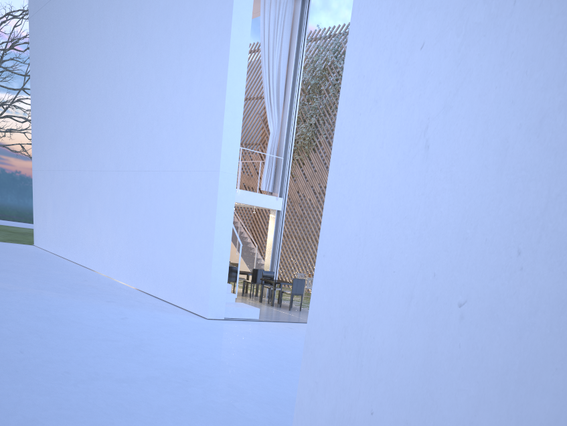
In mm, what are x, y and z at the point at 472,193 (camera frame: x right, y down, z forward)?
(279, -28, 883)

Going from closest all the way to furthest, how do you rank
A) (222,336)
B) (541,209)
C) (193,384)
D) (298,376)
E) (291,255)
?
1. (541,209)
2. (193,384)
3. (298,376)
4. (222,336)
5. (291,255)

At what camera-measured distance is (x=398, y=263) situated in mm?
977

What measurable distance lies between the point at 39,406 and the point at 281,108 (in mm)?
6497

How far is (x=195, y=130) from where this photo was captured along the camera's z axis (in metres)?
6.27

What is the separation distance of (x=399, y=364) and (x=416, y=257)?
7.0 inches

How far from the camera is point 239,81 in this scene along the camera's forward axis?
19.3 feet

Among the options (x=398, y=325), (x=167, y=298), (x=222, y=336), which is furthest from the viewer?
(x=167, y=298)

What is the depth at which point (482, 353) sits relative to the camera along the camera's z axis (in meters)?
0.80

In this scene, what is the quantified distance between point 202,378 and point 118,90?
553 cm

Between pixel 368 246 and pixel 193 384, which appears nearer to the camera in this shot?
pixel 368 246

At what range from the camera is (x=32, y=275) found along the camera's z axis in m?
7.27

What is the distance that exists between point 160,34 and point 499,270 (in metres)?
6.74

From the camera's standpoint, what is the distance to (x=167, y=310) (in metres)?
5.97

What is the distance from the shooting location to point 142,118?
7431mm

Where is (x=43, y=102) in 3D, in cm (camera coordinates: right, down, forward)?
(-416, -173, 1128)

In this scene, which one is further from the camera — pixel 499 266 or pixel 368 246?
pixel 368 246

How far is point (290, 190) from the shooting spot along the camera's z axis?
36.0 feet

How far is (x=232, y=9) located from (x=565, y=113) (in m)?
5.31

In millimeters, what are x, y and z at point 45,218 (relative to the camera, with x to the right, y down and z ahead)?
(-4441, 138, 11248)

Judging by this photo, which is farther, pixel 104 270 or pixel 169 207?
pixel 104 270

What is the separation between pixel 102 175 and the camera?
8.58 meters

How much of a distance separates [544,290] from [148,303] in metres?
5.93
